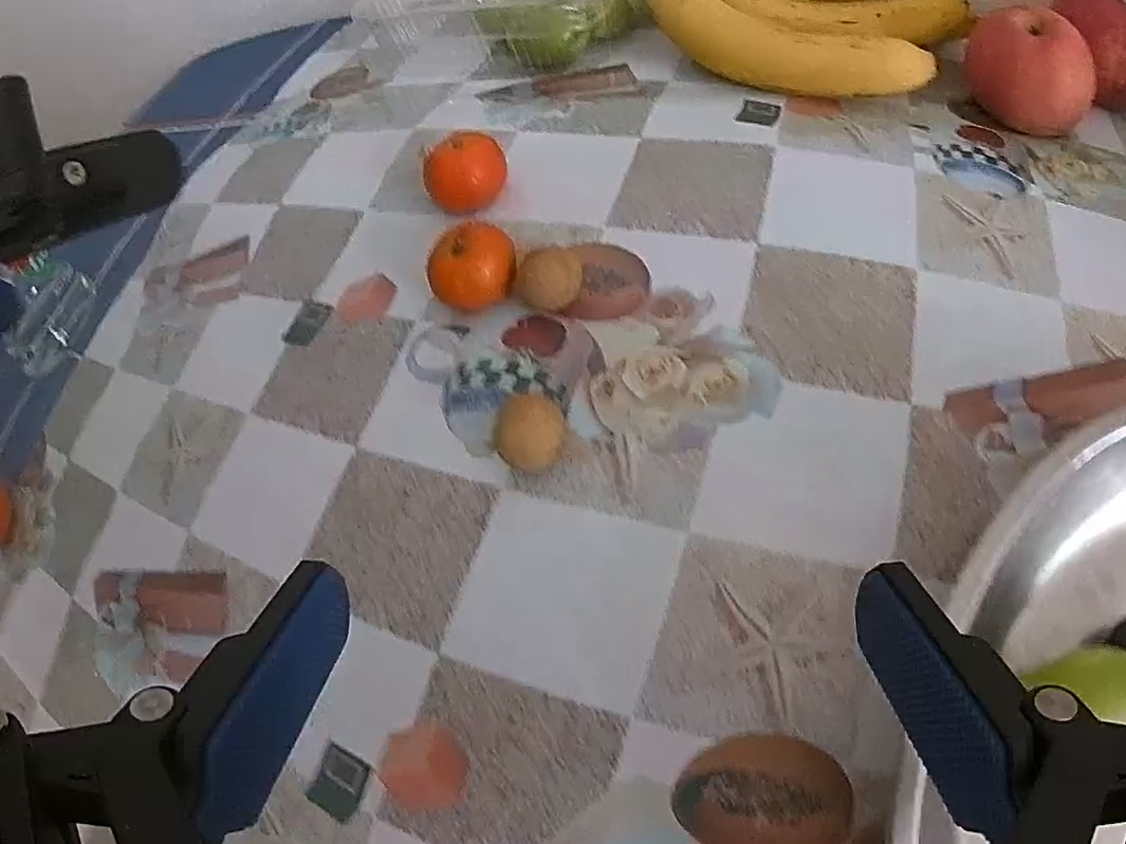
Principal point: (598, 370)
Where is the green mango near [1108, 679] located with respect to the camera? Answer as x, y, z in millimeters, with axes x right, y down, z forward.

[136, 78, 120]

